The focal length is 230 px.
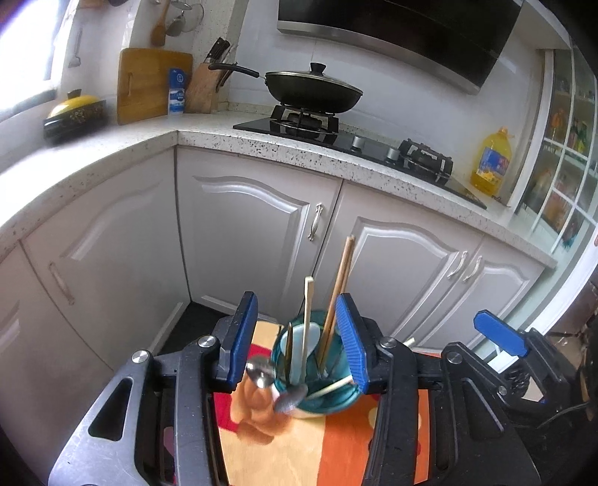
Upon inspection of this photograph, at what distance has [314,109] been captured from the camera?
63.1 cm

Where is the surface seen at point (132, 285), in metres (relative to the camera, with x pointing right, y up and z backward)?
(-0.441, -0.111, -0.505)

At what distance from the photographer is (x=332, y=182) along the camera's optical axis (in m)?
0.515

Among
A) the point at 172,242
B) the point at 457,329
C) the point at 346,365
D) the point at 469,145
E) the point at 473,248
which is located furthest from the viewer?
the point at 469,145

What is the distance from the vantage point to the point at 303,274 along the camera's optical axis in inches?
27.33

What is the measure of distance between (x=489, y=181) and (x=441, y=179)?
19.21 inches

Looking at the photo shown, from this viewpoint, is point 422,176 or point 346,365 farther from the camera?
point 422,176

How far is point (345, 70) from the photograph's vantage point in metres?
0.777

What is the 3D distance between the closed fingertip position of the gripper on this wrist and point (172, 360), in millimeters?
76

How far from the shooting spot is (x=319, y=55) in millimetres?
755

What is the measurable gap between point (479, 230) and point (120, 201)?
0.900m

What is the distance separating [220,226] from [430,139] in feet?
3.192

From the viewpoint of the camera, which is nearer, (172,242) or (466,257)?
(466,257)

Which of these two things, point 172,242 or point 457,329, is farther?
point 457,329

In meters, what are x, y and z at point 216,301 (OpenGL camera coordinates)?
(-0.320, -0.229, -0.876)

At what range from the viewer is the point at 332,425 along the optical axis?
273 mm

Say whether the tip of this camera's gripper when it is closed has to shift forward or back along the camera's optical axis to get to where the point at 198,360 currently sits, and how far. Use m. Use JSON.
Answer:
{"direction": "back", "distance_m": 0.063}

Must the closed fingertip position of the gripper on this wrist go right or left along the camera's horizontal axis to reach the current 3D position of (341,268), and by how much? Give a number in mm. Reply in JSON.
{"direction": "right", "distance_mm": 51}

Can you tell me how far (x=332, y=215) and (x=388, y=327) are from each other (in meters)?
0.507

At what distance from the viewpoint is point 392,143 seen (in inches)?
36.11

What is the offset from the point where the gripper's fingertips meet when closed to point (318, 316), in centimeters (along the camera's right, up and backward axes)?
(2.9, -5.5, -14.6)

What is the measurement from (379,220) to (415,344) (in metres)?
0.637

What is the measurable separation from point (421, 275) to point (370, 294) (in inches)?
6.79

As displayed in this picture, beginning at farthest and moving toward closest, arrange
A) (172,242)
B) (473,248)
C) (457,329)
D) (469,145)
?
(469,145), (457,329), (172,242), (473,248)

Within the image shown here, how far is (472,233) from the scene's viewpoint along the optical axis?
502 mm

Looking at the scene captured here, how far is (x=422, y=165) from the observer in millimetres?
678

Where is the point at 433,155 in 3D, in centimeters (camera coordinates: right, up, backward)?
(50.4, 32.5, -68.8)
